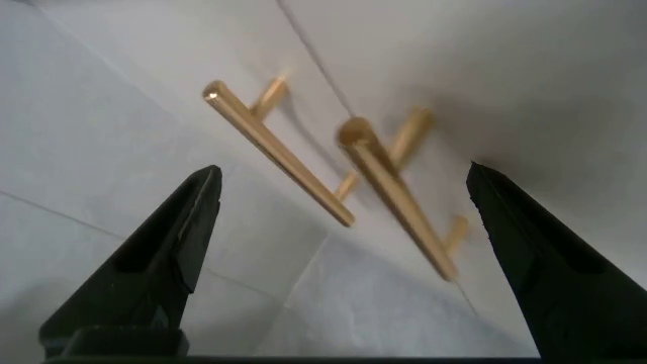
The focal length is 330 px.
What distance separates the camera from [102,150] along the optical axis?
0.479 meters

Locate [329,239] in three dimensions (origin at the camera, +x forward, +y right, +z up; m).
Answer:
(0.924, 0.016, -0.158)

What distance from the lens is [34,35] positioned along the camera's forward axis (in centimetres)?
38.9

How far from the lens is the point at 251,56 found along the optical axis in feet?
0.579

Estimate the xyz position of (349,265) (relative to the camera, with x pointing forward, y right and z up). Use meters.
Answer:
(0.857, 0.067, -0.215)

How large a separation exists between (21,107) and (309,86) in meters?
0.436

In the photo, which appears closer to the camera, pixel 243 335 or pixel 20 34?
pixel 20 34

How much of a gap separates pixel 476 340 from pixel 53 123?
800 mm

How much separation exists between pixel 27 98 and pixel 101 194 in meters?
0.156

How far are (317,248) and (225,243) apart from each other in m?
0.297

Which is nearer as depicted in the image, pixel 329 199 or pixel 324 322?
pixel 329 199

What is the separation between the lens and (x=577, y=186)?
0.402ft

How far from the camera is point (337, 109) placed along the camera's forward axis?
6.88 inches

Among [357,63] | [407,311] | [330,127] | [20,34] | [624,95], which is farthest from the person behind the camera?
[407,311]

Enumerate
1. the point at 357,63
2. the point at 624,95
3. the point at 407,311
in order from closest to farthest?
the point at 624,95, the point at 357,63, the point at 407,311

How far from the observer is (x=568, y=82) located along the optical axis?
0.088 meters

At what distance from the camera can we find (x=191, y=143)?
22.30 inches

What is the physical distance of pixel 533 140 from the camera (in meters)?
0.114

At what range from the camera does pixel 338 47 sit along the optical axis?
5.04 inches

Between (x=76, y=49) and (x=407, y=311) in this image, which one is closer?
(x=76, y=49)

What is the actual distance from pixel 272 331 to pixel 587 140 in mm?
900

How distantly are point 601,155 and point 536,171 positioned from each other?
2.5cm

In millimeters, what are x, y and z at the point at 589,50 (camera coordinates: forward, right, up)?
(78, 63, 31)
